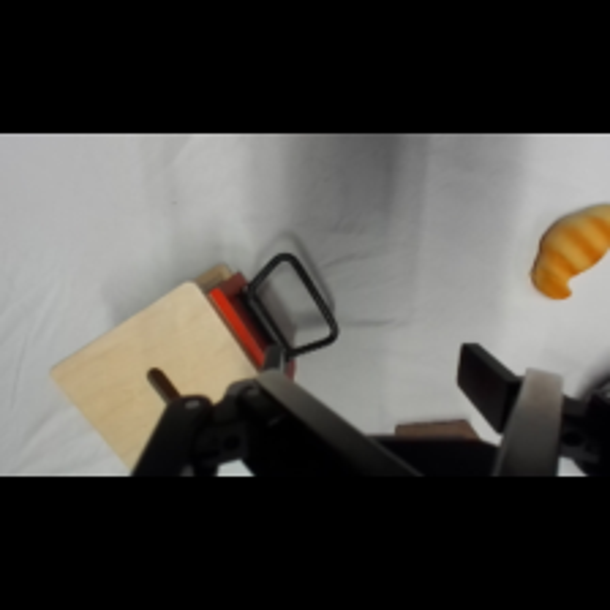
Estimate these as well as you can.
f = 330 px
Query: Compute the depth of pixel (x=230, y=230) in camera coordinates. Roughly is fine.
Result: Approximately 36 cm
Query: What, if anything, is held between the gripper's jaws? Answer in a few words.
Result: Nothing visible
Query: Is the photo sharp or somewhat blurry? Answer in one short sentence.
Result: The photo is somewhat soft and blurry.
Query: Need to know how much deeper pixel (x=336, y=300) is than the spot near (x=151, y=368). Roughly is fine.
Result: Approximately 9 cm
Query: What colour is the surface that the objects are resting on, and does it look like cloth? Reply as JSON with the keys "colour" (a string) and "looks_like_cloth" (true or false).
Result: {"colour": "white", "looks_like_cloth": true}
